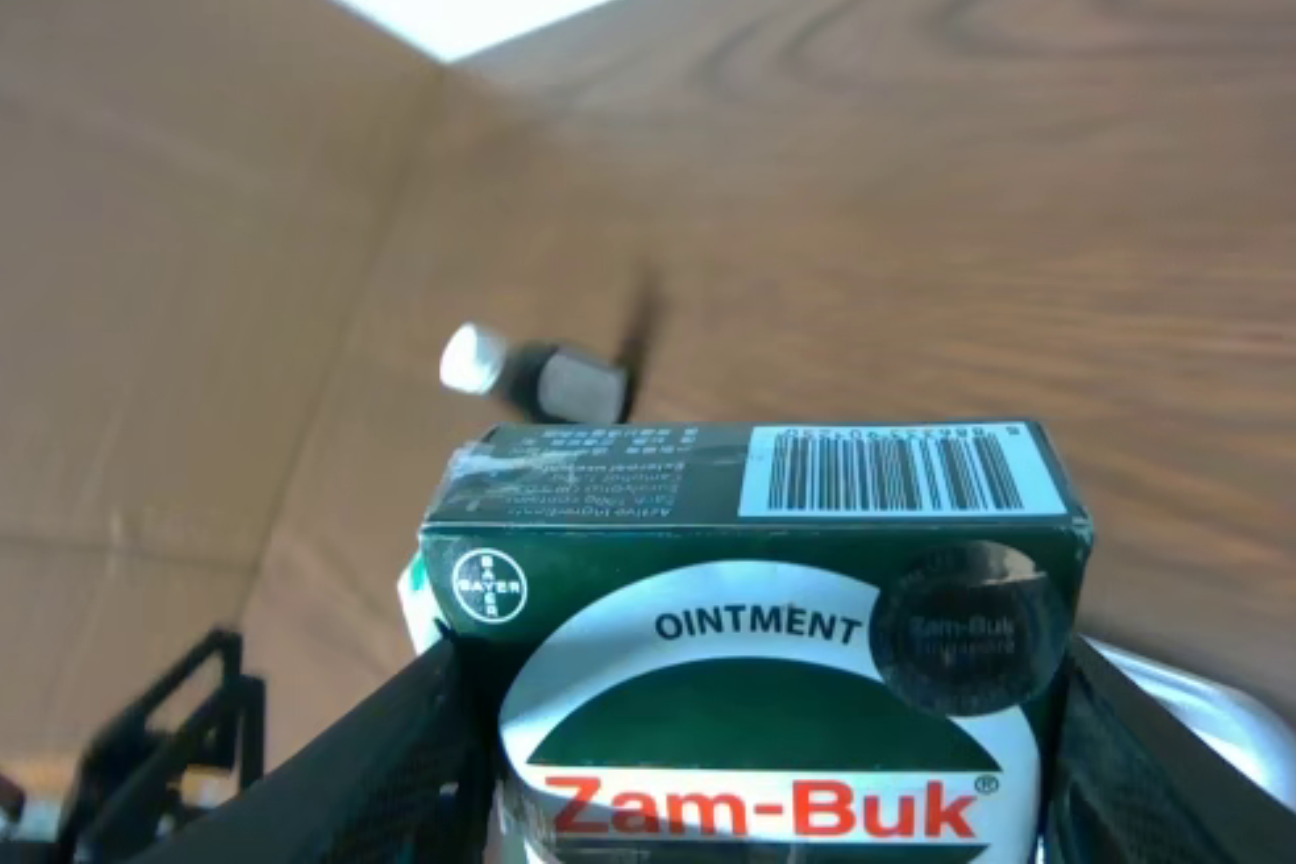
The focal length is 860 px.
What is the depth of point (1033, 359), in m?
0.354
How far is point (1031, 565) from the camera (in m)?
0.074
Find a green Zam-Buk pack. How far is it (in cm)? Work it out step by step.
Location: (757, 604)
Edges: (459, 641), (1065, 641)
Span in the image = 1065 - 459 = 606 px
True span ≈ 5.6 cm
Depth = focal length * true span / span in the image = 860 * 5.6 / 606 = 7.9 cm
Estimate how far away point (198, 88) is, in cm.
82.3
